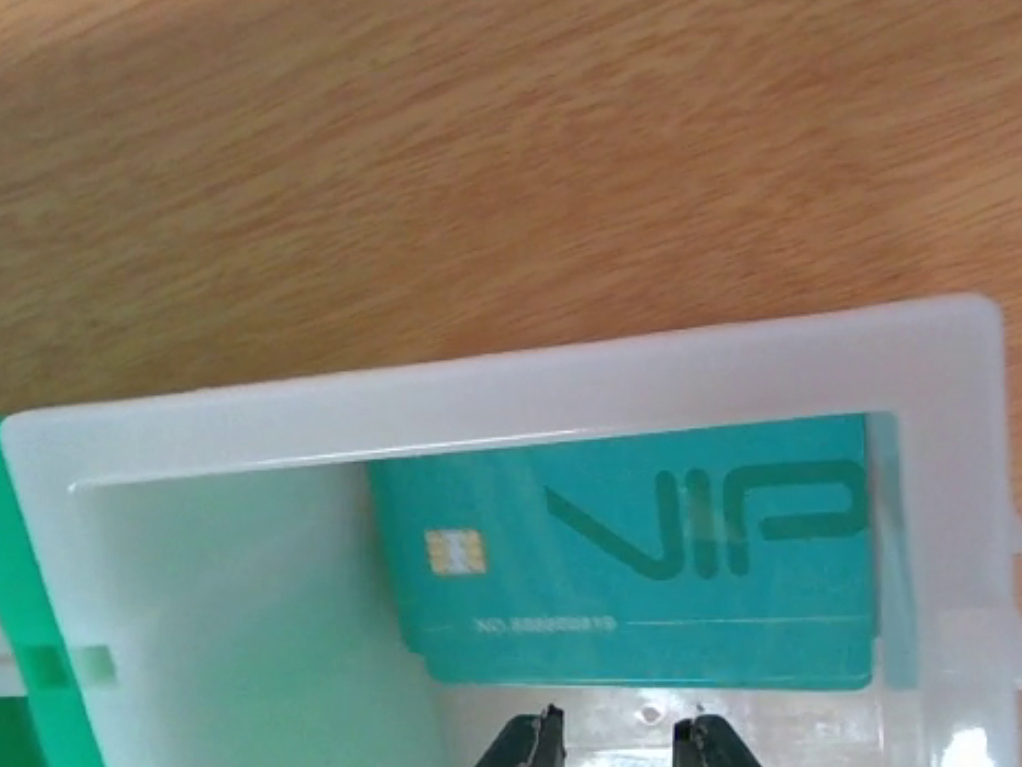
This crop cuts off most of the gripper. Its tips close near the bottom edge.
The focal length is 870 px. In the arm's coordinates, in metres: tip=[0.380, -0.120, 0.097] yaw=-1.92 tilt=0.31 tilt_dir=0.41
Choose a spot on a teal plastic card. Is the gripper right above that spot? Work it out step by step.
Teal plastic card: at (684, 557)
Going straight down, the gripper lands at: (691, 566)
Gap right in the image ~ -0.002 m
Gap up in the image ~ 0.002 m
Image right, in the arm's axes = (cos(yaw), sin(yaw)) = (cos(-1.92), sin(-1.92)) = (-0.342, -0.940)
Image up, in the arm's axes = (-sin(yaw), cos(yaw)) = (0.940, -0.342)
Move = gap right * image right + gap up * image up = -0.002 * (-0.342, -0.940) + 0.002 * (0.940, -0.342) = (0.003, 0.001) m
Goal = tip + move = (0.380, -0.120) + (0.003, 0.001) = (0.383, -0.119) m
Length of the move = sqrt(0.003**2 + 0.001**2) = 0.003 m
Lined up (within 0.02 m)? 0.003 < 0.02, so yes
